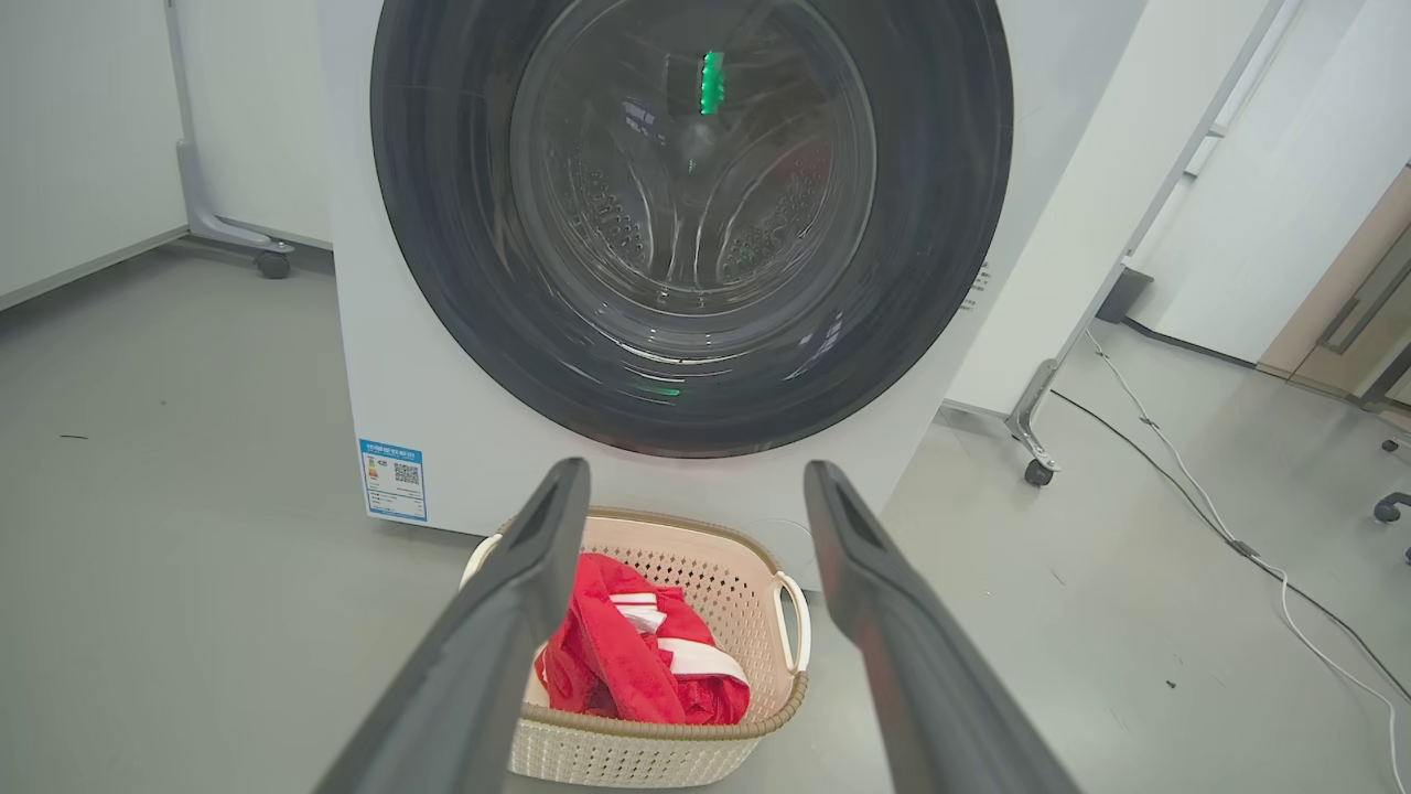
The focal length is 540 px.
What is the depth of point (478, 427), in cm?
55.6
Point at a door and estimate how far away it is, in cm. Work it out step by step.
Pixel: (463, 277)
Endpoints: (392, 229), (993, 229)
Span in the image = 993 − 392 = 601 px
Real span ≈ 47.7 cm
Distance from the camera = focal length × real span ÷ span in the image = 540 × 47.7 ÷ 601 = 42.9 cm
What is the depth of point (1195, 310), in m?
2.90
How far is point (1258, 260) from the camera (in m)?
2.73
